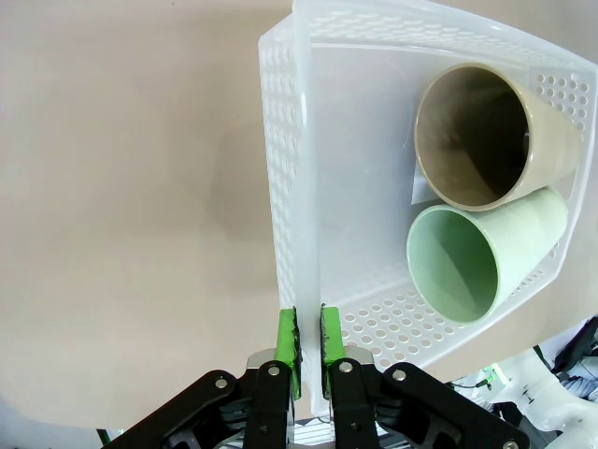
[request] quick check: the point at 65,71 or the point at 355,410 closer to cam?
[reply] the point at 355,410
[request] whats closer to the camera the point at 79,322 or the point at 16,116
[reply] the point at 16,116
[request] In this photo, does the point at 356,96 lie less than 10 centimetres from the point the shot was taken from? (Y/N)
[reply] N
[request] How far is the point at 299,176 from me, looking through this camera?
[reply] 11.6 centimetres
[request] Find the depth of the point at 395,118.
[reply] 21.1 centimetres
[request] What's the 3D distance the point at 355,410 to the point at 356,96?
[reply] 17.2 centimetres
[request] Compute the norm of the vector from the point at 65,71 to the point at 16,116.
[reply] 5.3 centimetres
